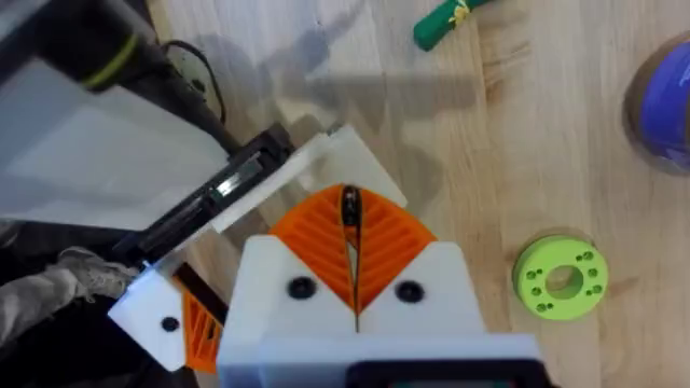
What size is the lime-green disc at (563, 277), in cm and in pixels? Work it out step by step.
Physical size ~ 9.1 cm
Endpoints: (513, 277), (607, 277)
Size in pixels = 607 - 513 = 94 px
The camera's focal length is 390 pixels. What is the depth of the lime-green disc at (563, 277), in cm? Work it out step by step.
Depth = focal length * physical size / size in pixels = 390 * 9.1 / 94 = 37.8 cm
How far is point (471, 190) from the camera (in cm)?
39.1
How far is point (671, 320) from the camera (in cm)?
42.4
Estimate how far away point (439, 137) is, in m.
0.379
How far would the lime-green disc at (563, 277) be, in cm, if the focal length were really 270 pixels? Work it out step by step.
Depth = focal length * physical size / size in pixels = 270 * 9.1 / 94 = 26.1 cm
